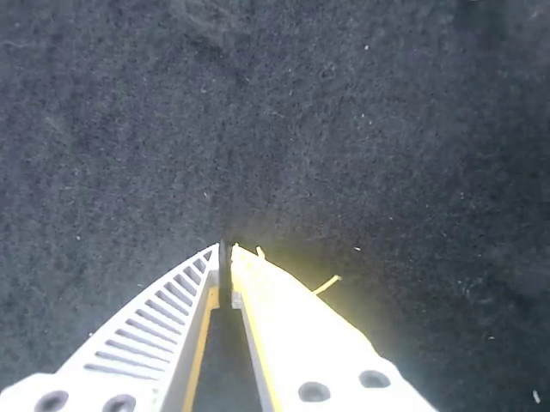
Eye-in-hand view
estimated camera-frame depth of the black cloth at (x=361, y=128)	12.2 cm
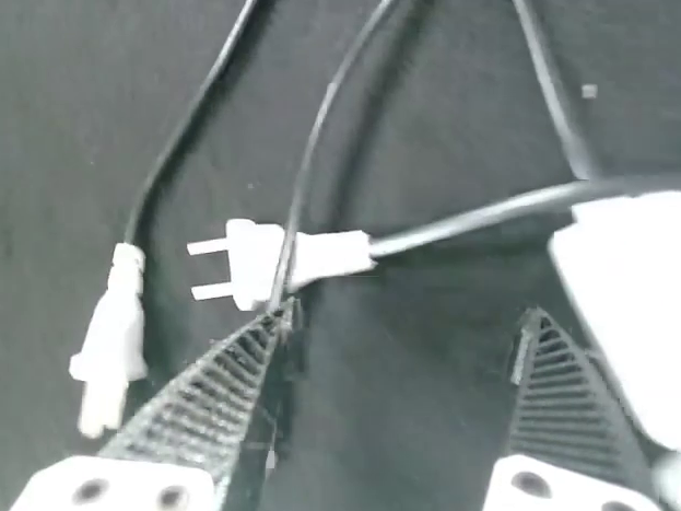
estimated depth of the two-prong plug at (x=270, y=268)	14.4 cm
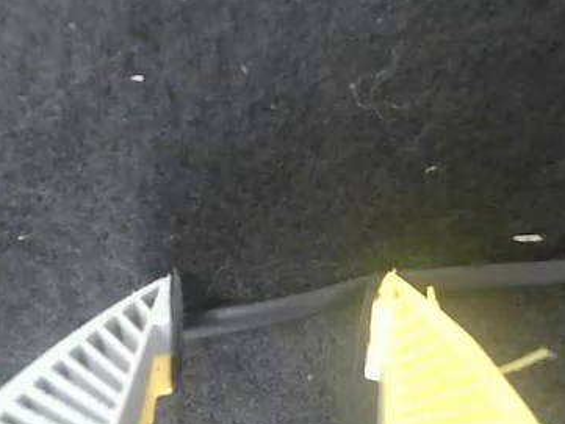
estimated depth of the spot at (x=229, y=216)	11.6 cm
